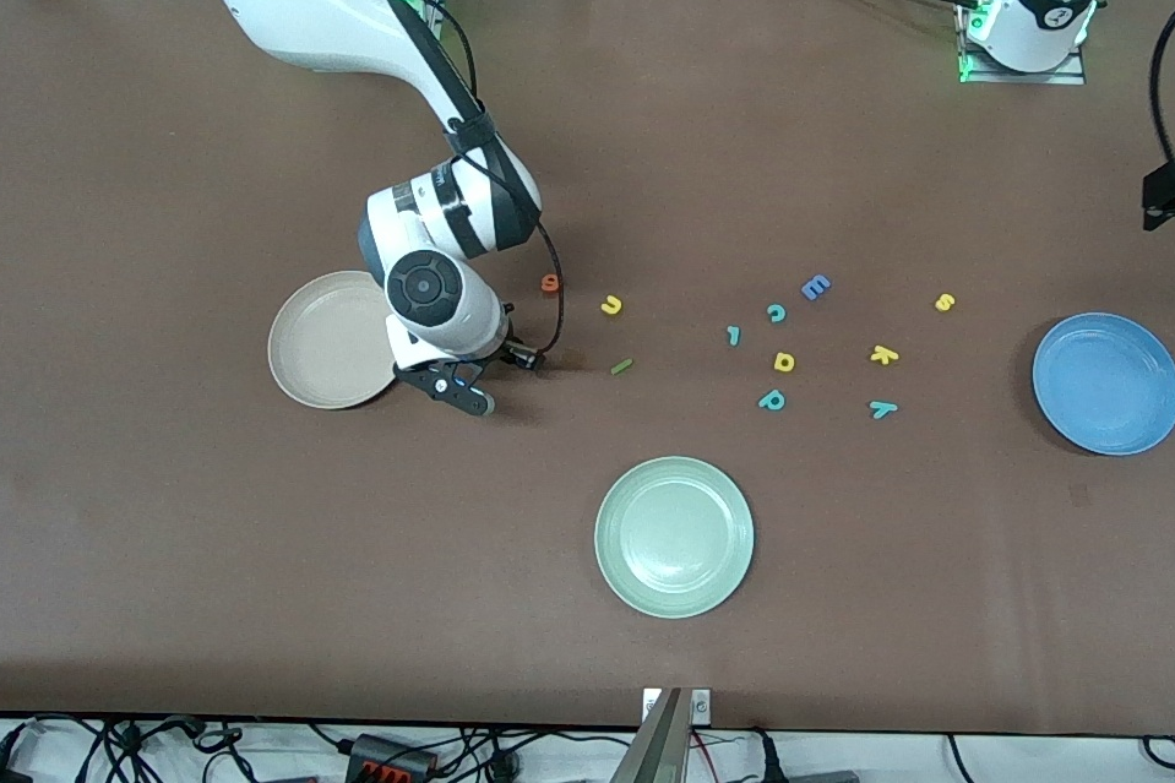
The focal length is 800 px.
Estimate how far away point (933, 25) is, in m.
1.291
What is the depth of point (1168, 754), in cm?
95.2
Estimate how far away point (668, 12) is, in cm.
128.9
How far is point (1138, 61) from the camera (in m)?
1.268
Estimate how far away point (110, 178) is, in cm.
120.0
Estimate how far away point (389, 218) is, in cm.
77.6
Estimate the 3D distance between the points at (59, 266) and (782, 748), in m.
1.199
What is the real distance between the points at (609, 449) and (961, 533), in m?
0.471
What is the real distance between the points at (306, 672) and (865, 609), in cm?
69.2
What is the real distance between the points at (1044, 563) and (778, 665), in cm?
36.2
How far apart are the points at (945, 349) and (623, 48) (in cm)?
67.9
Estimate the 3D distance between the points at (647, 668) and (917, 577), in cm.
35.7
